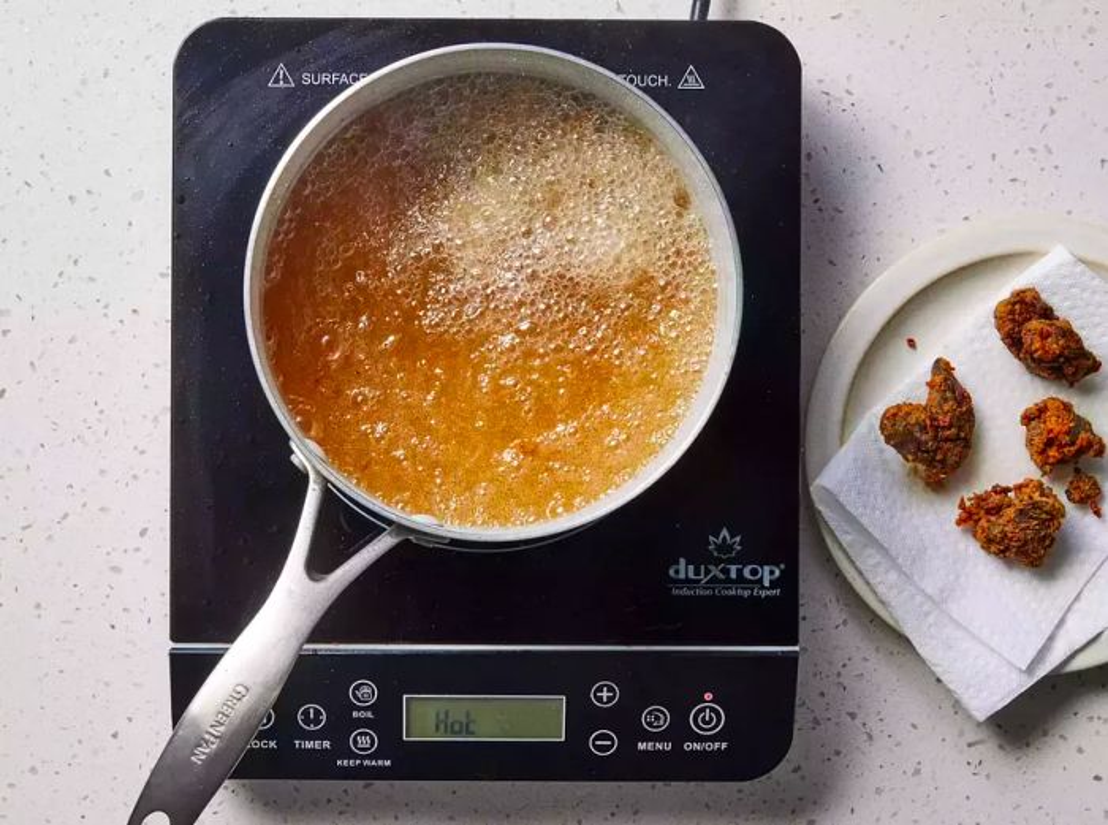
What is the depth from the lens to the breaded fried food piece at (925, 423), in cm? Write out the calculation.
Edges: (902, 458), (969, 394)
Physical size across the line of sight ≈ 6.2 cm
Size in pixels = sqrt((969 - 902)^2 + (458 - 394)^2) = 93 px
Focal length ≈ 1190 px
Distance from the camera = focal length * physical size / size in pixels = 1190 * 6.2 / 93 = 79.3 cm
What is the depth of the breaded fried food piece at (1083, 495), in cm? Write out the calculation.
Edges: (1066, 486), (1102, 506)
Physical size across the line of sight ≈ 2.8 cm
Size in pixels = sqrt((1102 - 1066)^2 + (506 - 486)^2) = 41 px
Distance from the camera = focal length * physical size / size in pixels = 1190 * 2.8 / 41 = 81.3 cm
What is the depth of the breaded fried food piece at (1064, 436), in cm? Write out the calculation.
Edges: (1031, 460), (1101, 436)
Physical size across the line of sight ≈ 4.9 cm
Size in pixels = sqrt((1101 - 1031)^2 + (460 - 436)^2) = 74 px
Distance from the camera = focal length * physical size / size in pixels = 1190 * 4.9 / 74 = 78.8 cm
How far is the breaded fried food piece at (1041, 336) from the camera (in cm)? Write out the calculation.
Edges: (1001, 298), (1082, 380)
Physical size across the line of sight ≈ 7.7 cm
Size in pixels = sqrt((1082 - 1001)^2 + (380 - 298)^2) = 115 px
Distance from the camera = focal length * physical size / size in pixels = 1190 * 7.7 / 115 = 79.7 cm
